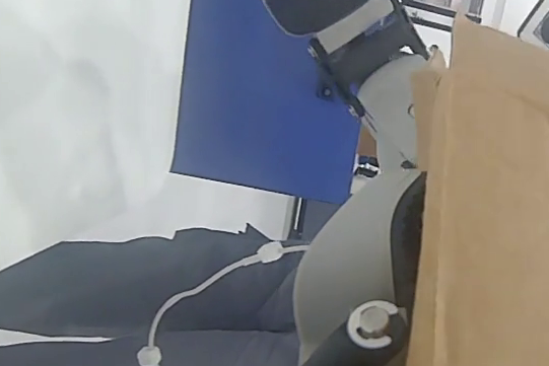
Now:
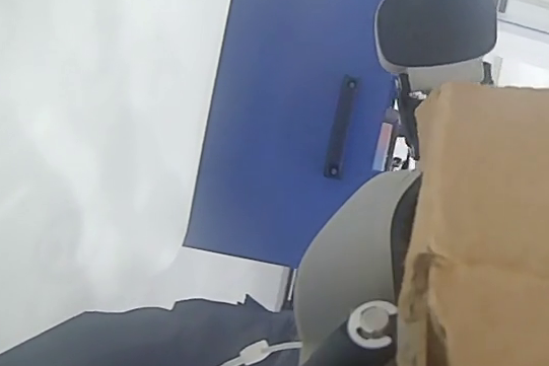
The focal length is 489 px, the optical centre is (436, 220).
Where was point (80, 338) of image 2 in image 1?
[82, 268]
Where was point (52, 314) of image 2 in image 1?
[29, 243]
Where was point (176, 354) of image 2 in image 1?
[177, 282]
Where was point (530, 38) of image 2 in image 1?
out of view
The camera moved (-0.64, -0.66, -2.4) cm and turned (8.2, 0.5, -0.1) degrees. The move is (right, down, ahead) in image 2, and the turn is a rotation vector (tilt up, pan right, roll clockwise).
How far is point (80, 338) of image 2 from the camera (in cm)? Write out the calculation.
Match in image 1: (82, 268)
Lens distortion: too large to triangulate
Depth ≈ 89.6 cm
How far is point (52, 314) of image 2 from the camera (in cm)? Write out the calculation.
Match in image 1: (29, 243)
Lens distortion: too large to triangulate
Depth ≈ 33.4 cm
